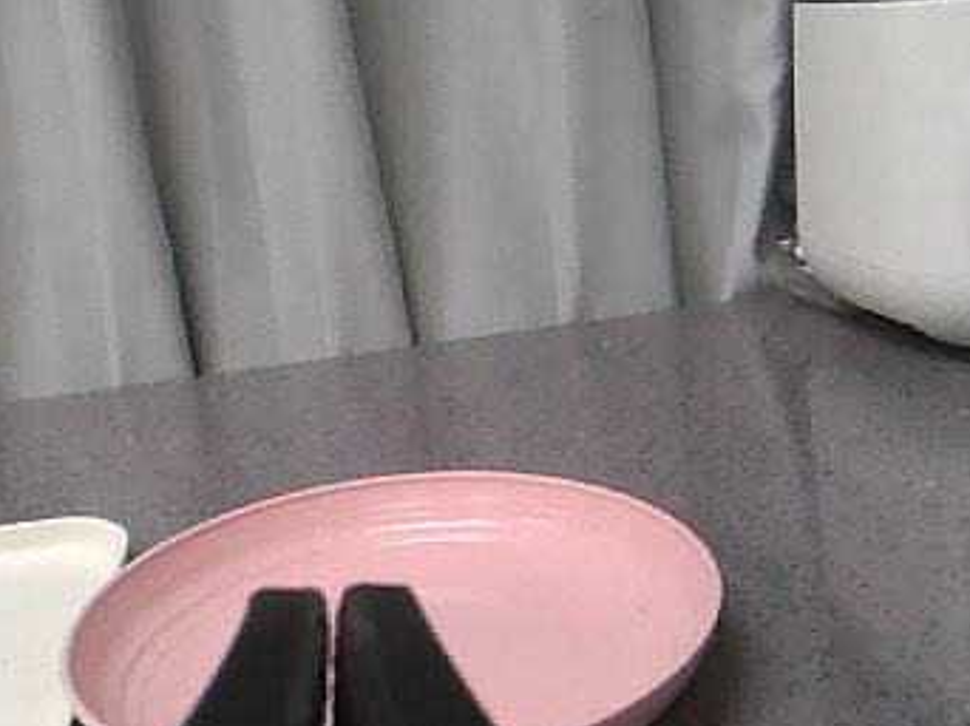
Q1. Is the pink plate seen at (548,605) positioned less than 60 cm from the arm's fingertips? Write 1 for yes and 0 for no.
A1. 1

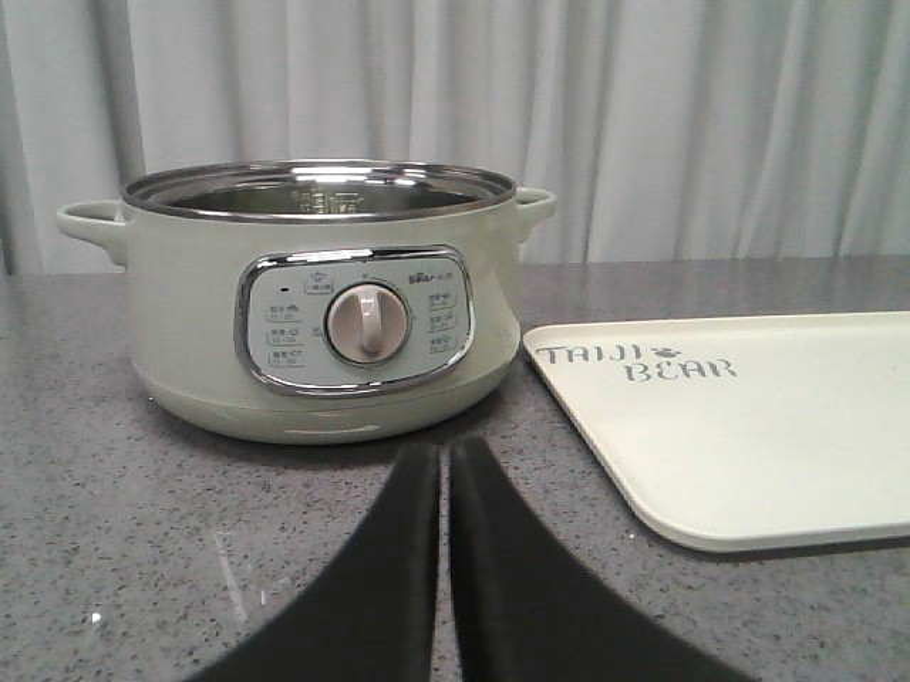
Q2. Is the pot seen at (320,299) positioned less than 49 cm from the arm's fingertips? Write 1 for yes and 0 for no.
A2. 1

